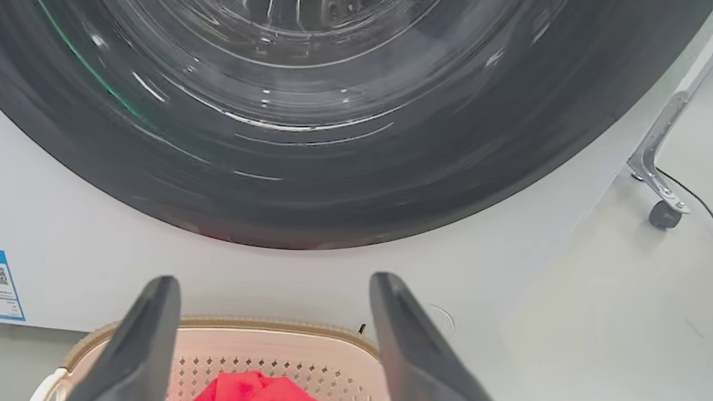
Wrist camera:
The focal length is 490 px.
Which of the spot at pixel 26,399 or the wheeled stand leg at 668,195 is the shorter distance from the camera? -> Should be the spot at pixel 26,399.
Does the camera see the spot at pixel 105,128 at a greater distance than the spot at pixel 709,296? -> no
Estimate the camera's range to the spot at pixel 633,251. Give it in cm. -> 82.3 cm, roughly.
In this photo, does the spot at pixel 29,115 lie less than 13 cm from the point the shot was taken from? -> no
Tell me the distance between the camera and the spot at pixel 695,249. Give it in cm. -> Approximately 87.7 cm.
